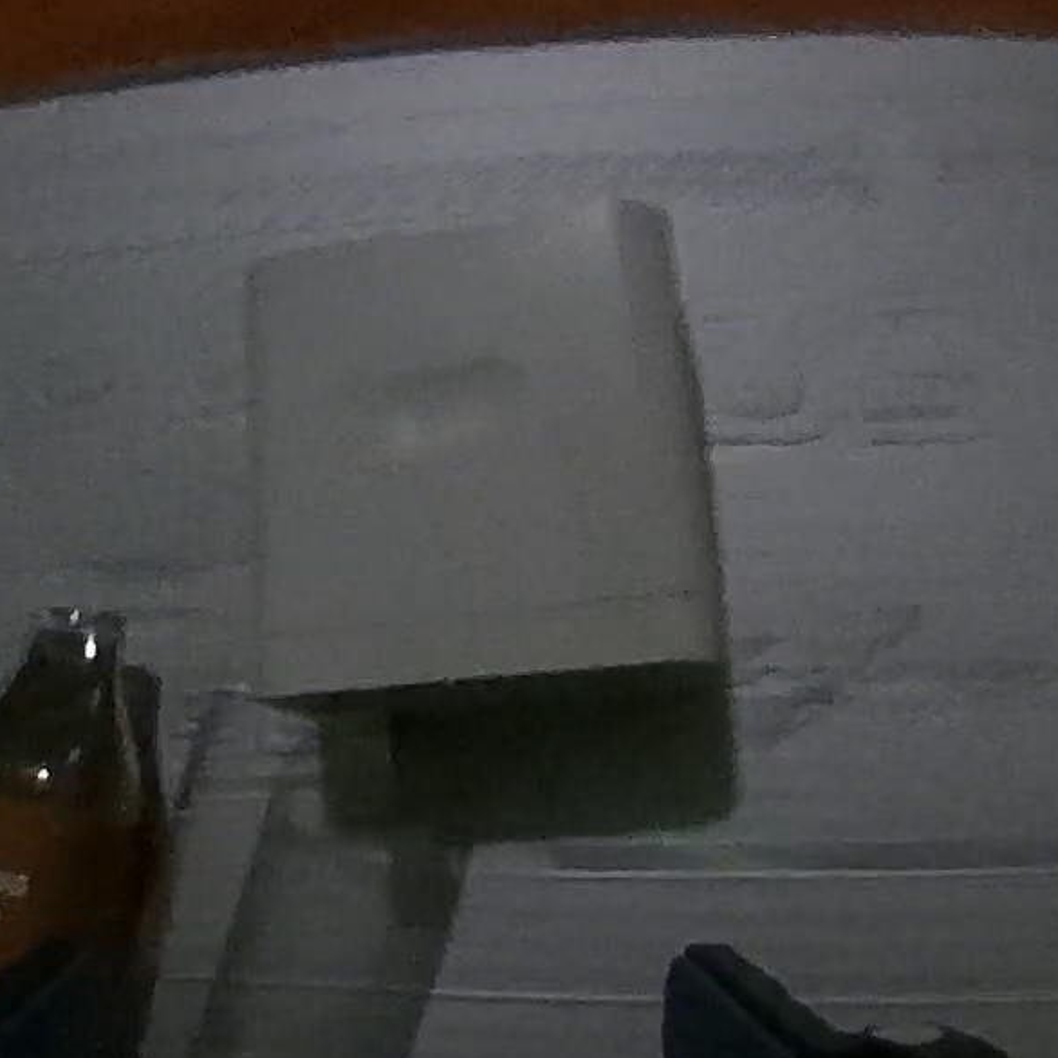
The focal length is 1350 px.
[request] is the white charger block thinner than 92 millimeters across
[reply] Yes.
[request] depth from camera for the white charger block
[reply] Approx. 149 millimeters.
